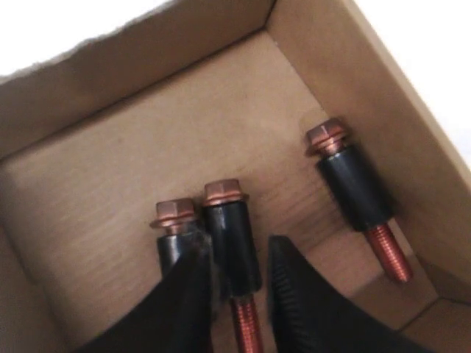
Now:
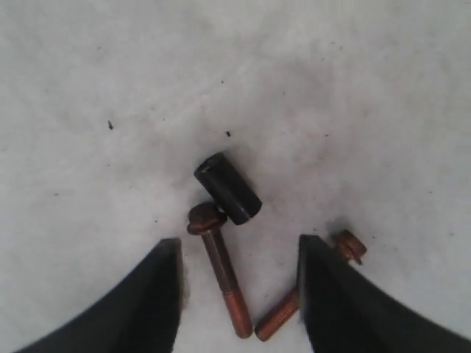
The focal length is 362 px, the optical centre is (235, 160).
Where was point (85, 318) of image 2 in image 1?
on the gripper
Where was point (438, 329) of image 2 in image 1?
on the gripper
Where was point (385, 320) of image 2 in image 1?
on the gripper
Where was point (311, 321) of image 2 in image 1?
on the gripper
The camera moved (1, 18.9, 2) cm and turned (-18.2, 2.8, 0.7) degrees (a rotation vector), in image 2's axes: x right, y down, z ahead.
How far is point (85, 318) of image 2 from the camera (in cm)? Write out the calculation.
Same point in image 1: it moves with the camera, so can't triangulate
Depth ≈ 7.3 cm
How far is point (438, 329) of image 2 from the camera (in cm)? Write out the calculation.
Same point in image 1: it moves with the camera, so can't triangulate
Depth ≈ 6.6 cm
